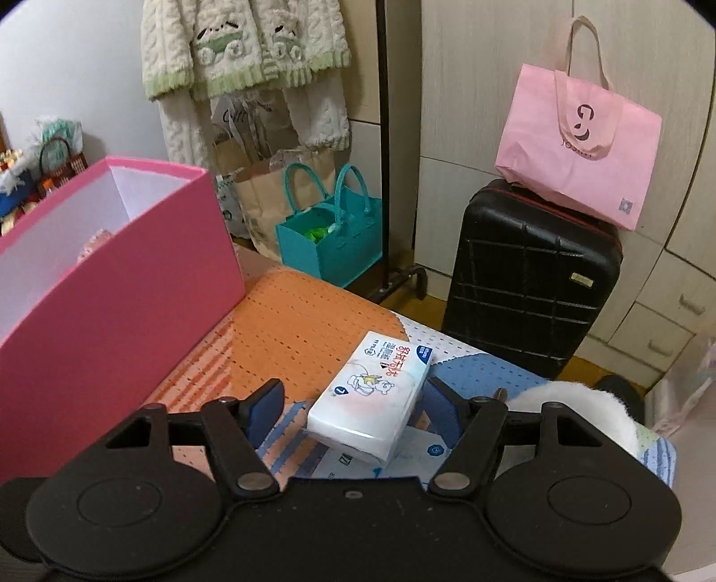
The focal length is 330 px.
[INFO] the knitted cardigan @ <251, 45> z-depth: 579 millimeters
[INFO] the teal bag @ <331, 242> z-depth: 855 millimeters
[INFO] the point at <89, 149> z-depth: 862 millimeters
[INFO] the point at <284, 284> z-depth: 265 millimeters
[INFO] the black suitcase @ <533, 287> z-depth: 608 millimeters
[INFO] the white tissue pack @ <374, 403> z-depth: 149 millimeters
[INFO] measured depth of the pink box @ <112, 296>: 150 millimeters
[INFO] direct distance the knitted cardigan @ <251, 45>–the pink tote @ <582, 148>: 756 millimeters
